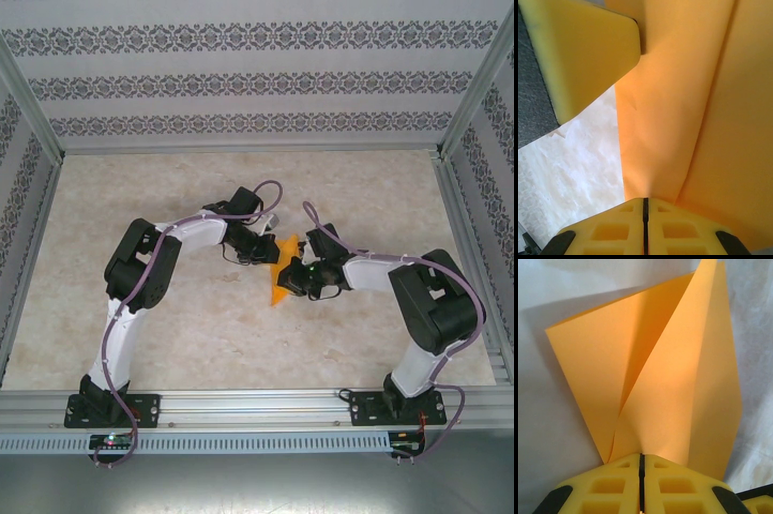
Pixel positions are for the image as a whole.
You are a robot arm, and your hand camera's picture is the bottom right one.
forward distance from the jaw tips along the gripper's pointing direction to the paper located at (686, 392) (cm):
2.5
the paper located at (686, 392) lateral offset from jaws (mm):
right 22
